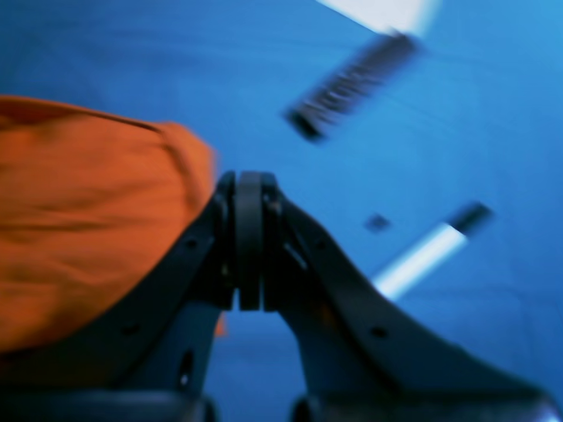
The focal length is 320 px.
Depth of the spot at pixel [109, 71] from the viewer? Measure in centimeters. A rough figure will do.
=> 26 cm
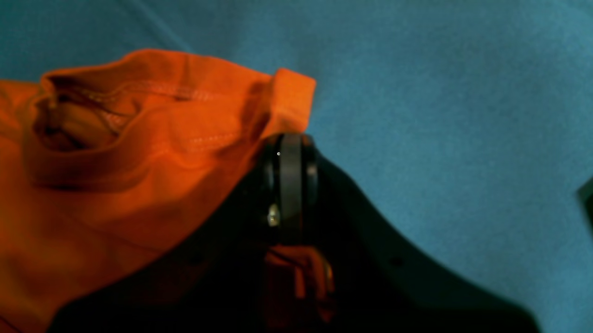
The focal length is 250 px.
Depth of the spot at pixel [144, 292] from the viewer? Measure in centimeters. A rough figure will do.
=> 5 cm
